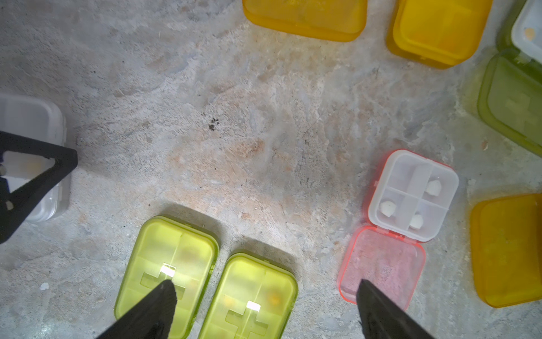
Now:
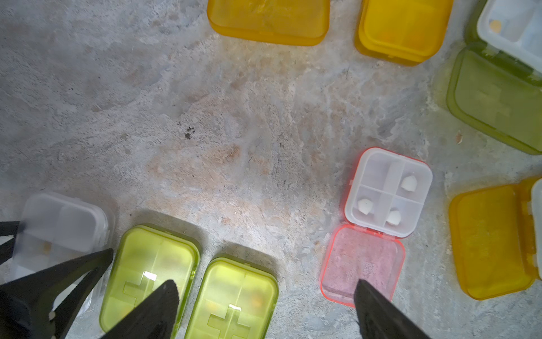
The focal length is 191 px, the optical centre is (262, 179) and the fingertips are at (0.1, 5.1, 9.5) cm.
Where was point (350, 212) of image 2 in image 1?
[374, 213]
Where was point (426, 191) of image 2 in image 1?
[451, 196]
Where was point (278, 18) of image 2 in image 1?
[311, 11]
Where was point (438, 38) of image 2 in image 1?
[473, 42]
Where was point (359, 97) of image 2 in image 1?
[387, 98]
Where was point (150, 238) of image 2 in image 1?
[170, 230]
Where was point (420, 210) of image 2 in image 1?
[444, 215]
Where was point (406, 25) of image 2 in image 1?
[443, 27]
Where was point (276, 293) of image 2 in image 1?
[296, 292]
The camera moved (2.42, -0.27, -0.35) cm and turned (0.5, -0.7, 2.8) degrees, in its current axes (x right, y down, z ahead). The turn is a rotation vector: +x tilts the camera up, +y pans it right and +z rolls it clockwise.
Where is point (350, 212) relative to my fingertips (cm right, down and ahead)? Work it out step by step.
Match in image 1: (374, 213)
Lens distortion: small
Without the rotation = (374, 213) rotated by (-0.5, 0.7, -2.8) degrees = (379, 209)
Parallax in x = 379 - 350 = 29 px
Pixels from centre = 379 - 262 = 117 px
Depth = (focal length * move right - pixels from centre * move ahead) / parallax = (191 * 2.42 - 117 * (-0.35)) / 29 = (462.22 - (-40.95)) / 29 = 503.17 / 29 = 17.4 cm
Right of the camera ≈ 8.0 cm
Down from the camera ≈ 2.8 cm
Offset = (right, down, depth) - fingertips = (8.0, 2.8, 17.4) - (0.1, 5.1, 9.5) = (7.9, -2.3, 7.9) cm
Between the fingers? no
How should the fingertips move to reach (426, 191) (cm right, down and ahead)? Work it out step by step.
Match in image 1: (451, 196)
Lens distortion: small
Without the rotation = (451, 196) rotated by (-0.5, 0.7, -2.8) degrees = (456, 188)
Parallax in x = 456 - 426 = 30 px
Pixels from centre = 456 - 262 = 194 px
Depth = (focal length * move right - pixels from centre * move ahead) / parallax = (191 * 2.42 - 194 * (-0.35)) / 30 = (462.22 - (-67.9)) / 30 = 530.12 / 30 = 17.7 cm
Right of the camera = (x - centre x) * depth / focal length = (426 - 262) * 17.7 / 191 = 15.2 cm
Down from the camera = (y - centre y) * depth / focal length = (191 - 179) * 17.7 / 191 = 1.1 cm
Offset = (right, down, depth) - fingertips = (15.2, 1.1, 17.7) - (0.1, 5.1, 9.5) = (15.1, -4.0, 8.2) cm
Between the fingers? no
